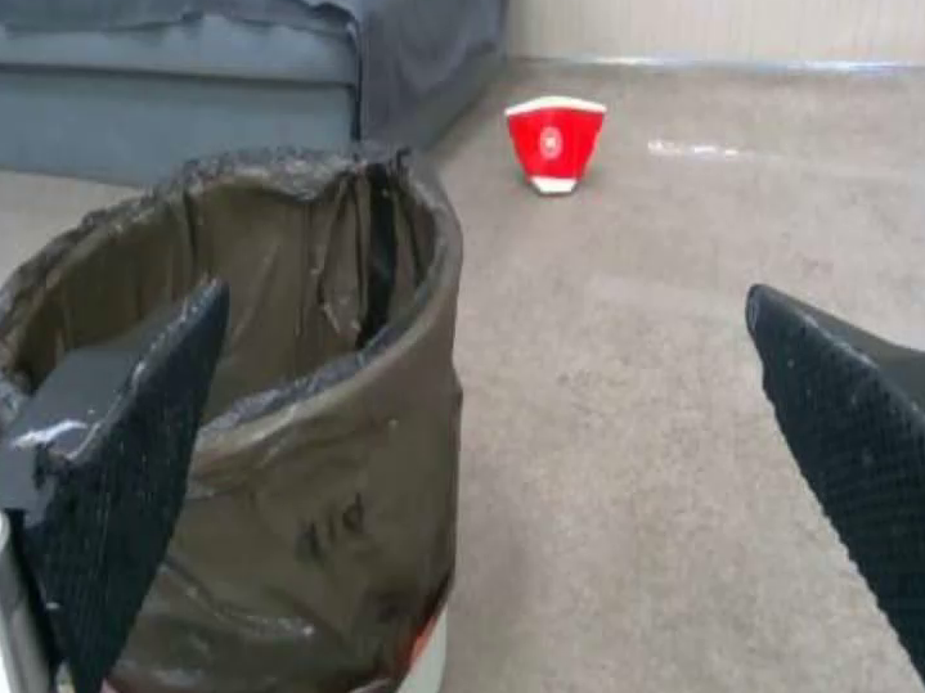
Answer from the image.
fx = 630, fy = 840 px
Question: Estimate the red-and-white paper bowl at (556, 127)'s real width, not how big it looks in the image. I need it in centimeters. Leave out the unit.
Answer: 12.5

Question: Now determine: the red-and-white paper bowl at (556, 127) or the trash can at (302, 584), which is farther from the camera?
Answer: red-and-white paper bowl

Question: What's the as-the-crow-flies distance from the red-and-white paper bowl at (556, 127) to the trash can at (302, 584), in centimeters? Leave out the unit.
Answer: 79.5

